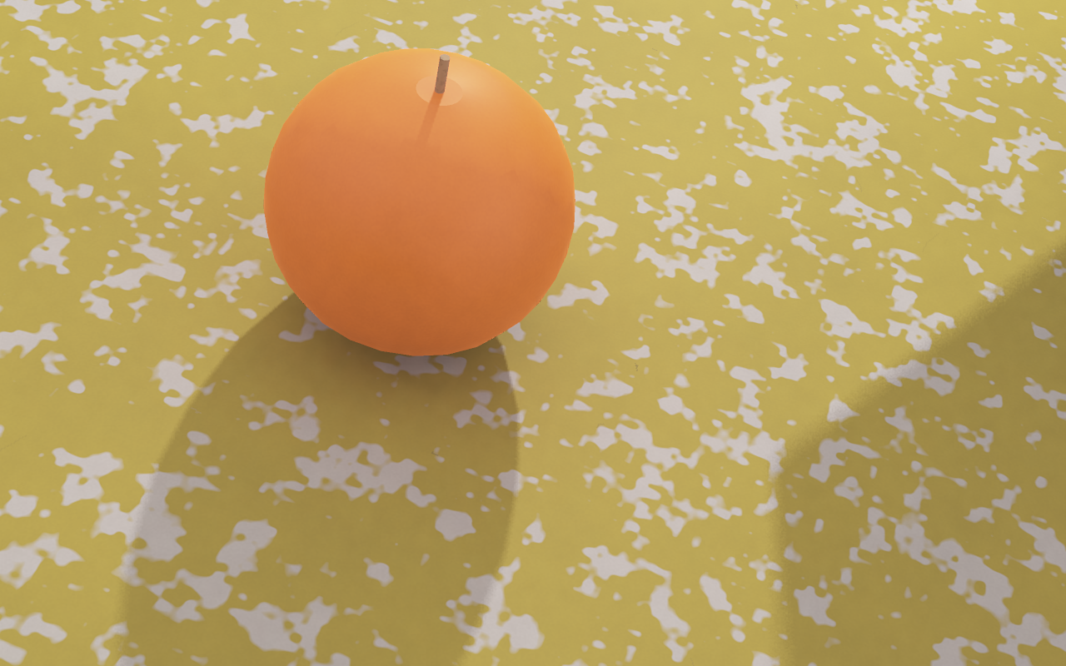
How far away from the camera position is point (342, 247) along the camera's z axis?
394 mm

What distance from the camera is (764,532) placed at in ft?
1.38

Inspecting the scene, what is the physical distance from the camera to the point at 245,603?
0.38 m

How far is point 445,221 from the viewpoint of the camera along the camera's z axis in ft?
1.28

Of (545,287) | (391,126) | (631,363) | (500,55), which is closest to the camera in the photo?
(391,126)

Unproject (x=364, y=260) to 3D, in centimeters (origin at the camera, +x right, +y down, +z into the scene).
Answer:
(-4.1, -1.8, 39.4)

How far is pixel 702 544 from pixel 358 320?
0.340ft

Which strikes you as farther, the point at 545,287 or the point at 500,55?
the point at 500,55

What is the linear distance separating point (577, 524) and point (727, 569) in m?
0.04

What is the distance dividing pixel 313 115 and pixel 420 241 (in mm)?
44

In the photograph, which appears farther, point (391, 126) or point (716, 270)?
point (716, 270)

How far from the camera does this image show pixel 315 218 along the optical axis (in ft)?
1.30

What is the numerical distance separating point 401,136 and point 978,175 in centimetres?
23.3

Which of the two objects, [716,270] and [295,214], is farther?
[716,270]

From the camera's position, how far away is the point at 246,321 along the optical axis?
44.0 cm

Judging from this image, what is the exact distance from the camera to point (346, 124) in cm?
39.6

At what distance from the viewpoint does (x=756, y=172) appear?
52.2cm

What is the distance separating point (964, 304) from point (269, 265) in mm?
208

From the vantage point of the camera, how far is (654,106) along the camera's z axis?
0.54 meters

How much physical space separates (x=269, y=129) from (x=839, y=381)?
0.19 meters

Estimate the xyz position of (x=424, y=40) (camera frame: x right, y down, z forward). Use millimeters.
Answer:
(-36, -97, 540)

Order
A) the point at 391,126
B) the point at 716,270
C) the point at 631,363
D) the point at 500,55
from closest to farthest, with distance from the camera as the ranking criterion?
the point at 391,126 < the point at 631,363 < the point at 716,270 < the point at 500,55

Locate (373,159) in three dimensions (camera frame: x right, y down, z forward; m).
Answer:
(-0.038, -0.041, 0.390)
